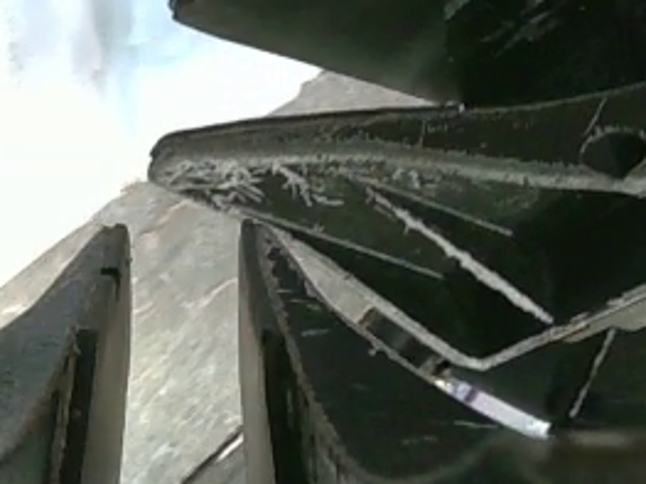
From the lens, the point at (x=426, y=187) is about 0.177 m away.
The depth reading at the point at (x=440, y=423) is 0.076 m.
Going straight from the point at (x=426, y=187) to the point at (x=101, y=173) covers 0.084 m.
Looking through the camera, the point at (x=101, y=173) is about 0.222 m away.
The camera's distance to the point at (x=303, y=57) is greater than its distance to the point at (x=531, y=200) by 0.030 m.
